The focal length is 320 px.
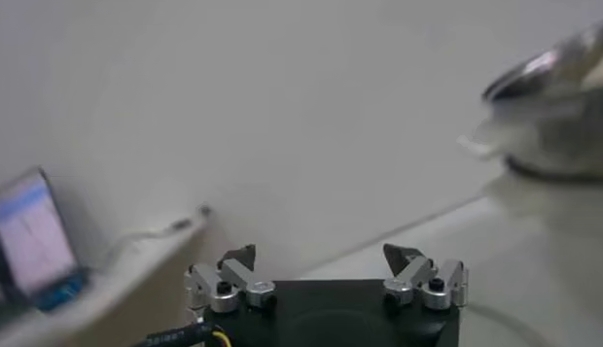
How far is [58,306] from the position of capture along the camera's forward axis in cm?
47.2

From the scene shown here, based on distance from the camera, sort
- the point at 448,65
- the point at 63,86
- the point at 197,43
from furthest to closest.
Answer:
the point at 63,86 → the point at 197,43 → the point at 448,65

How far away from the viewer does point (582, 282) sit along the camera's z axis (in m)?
0.301

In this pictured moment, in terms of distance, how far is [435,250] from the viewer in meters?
0.520

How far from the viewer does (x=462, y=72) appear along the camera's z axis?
0.570 meters

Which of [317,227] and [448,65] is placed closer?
[448,65]

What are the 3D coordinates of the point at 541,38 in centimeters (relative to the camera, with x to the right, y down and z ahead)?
(40.5, -22.8, 54.1)

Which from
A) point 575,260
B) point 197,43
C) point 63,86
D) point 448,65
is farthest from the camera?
point 63,86

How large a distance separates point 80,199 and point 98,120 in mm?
201

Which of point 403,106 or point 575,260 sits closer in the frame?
point 575,260

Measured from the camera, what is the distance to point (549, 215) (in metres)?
0.270

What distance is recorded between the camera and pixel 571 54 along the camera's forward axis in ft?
1.196

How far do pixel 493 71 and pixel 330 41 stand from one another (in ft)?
0.961

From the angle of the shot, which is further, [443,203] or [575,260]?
[443,203]

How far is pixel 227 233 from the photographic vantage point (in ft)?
2.317

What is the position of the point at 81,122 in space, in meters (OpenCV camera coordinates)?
(-0.486, -0.111, 0.700)

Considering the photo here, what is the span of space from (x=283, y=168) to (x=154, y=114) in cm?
29.6

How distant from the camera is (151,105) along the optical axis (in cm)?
66.7

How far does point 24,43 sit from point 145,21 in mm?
287

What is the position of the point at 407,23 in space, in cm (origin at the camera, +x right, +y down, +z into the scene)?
(18.6, -26.3, 56.6)

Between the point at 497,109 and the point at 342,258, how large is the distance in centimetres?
45.7

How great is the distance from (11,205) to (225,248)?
47.1 cm

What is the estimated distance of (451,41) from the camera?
1.841 ft
